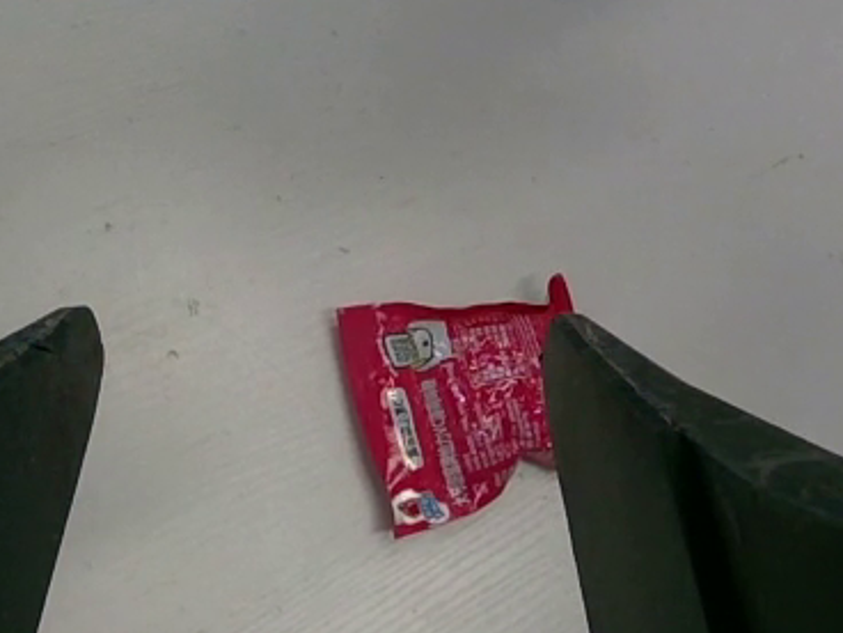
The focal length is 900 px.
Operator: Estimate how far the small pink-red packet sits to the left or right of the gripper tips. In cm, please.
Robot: 4.2 cm to the right
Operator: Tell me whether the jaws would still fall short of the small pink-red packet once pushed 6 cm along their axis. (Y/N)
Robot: Y
